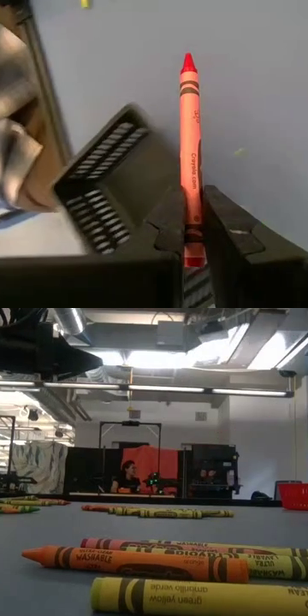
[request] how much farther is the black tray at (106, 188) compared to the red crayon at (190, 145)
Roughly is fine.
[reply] 18 cm
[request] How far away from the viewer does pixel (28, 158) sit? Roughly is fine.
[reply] 34 cm
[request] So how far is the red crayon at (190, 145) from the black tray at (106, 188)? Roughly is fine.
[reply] 20 cm
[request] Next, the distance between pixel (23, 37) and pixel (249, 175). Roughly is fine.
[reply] 28 cm
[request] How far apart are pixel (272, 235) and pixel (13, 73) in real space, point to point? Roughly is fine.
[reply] 34 cm
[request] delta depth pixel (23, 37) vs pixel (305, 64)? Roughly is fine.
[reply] 11 cm
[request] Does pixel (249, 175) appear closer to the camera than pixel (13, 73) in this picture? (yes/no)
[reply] yes
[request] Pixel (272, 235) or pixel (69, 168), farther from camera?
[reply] pixel (69, 168)
